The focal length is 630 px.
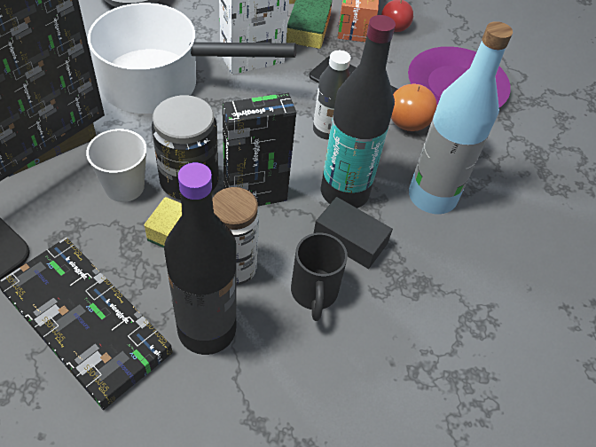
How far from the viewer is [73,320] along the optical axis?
0.770m

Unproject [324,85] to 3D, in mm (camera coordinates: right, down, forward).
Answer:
(39, -208, 946)

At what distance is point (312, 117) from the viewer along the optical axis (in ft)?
3.456

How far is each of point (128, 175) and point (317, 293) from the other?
12.36 inches

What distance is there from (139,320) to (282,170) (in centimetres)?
28.3

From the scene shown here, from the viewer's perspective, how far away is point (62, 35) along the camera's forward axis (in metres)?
0.773

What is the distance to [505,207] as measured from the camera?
0.970m

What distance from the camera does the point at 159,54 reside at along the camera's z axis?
3.653 ft

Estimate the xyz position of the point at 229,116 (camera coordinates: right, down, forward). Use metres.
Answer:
(-0.086, -0.134, 0.781)

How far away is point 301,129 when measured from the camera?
103.5cm

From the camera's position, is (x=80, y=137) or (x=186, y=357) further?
(x=80, y=137)

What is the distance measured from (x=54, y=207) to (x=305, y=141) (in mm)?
401

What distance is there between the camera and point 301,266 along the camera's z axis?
2.538 feet

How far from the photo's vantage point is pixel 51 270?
810mm

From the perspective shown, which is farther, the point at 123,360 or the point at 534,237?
the point at 534,237

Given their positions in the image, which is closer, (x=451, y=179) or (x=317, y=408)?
(x=317, y=408)

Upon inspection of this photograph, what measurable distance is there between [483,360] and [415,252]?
0.581 ft

